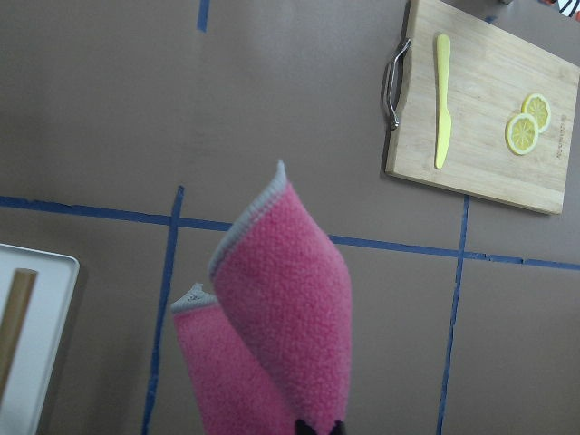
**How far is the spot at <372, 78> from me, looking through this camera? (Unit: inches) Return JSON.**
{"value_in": 21.1}

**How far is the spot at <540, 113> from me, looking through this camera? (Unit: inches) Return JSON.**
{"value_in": 24.9}

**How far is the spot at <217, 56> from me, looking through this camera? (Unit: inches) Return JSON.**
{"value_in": 18.0}

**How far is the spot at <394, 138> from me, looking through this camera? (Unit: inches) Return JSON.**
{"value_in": 21.2}

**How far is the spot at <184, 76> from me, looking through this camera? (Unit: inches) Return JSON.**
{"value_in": 17.5}

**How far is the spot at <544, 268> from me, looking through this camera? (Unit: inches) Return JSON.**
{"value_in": 26.4}

